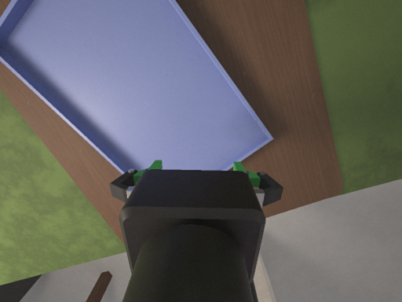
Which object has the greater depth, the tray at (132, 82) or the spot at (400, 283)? The spot at (400, 283) is more distant.
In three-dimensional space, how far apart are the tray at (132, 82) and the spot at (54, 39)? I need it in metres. It comes to 0.089 m.
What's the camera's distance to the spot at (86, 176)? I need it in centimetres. 26.3 cm from the camera.
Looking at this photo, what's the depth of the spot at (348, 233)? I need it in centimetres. I'd estimate 139.8 cm.
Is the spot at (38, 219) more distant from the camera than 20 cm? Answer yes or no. Yes.
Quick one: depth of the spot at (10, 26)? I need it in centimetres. Its depth is about 19.1 cm.
